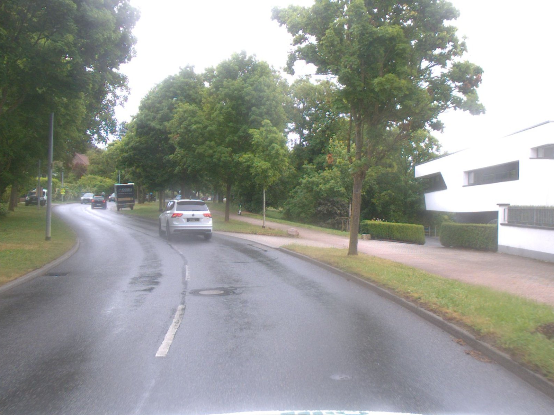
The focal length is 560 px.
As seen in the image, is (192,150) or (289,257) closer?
(289,257)

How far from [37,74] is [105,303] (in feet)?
37.3

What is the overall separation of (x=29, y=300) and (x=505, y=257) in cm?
1509

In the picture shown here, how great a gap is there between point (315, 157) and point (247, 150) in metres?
26.2

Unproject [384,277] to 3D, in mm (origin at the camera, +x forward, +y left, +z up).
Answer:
(10542, -2039, -1272)

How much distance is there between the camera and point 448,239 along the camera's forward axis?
24.6m

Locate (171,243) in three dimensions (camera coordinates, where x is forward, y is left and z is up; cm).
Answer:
(2210, 414, -136)

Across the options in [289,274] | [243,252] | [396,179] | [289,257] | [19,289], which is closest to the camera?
[19,289]

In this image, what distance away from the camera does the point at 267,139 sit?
1242 inches

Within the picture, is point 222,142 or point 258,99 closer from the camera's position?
point 258,99

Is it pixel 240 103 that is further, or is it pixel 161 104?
pixel 161 104

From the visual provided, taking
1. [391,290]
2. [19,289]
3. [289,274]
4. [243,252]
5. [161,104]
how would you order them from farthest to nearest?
[161,104]
[243,252]
[289,274]
[19,289]
[391,290]

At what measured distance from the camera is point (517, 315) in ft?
20.9

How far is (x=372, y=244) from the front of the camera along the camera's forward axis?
25.2 m

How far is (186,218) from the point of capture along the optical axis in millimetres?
22207

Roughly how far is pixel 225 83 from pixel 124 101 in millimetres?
6547

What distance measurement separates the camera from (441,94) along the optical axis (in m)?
14.5

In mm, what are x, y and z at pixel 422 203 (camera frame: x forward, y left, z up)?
(62264, -16347, 420)

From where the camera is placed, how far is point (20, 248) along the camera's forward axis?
1674 centimetres

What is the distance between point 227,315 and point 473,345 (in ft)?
10.9

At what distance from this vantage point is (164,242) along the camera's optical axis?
855 inches

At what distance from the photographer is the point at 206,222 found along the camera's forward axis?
22.4 meters

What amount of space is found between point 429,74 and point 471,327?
10333mm
